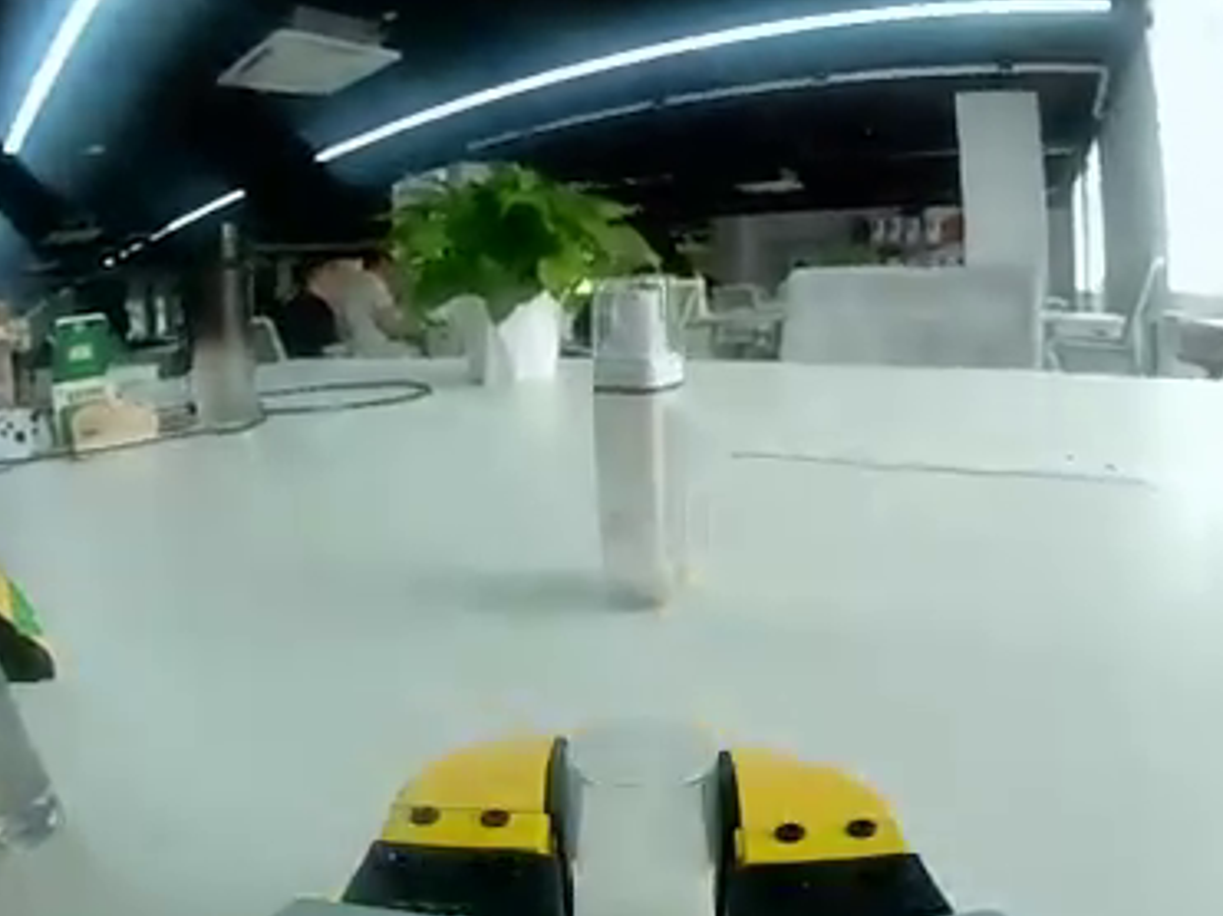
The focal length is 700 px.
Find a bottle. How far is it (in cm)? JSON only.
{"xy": [637, 466], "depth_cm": 24.9}
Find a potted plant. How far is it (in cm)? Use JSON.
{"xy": [522, 245], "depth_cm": 87.5}
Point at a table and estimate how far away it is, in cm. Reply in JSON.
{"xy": [1168, 657], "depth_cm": 17.4}
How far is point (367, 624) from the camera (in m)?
0.241
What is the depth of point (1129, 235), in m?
4.045
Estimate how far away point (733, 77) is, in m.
4.724
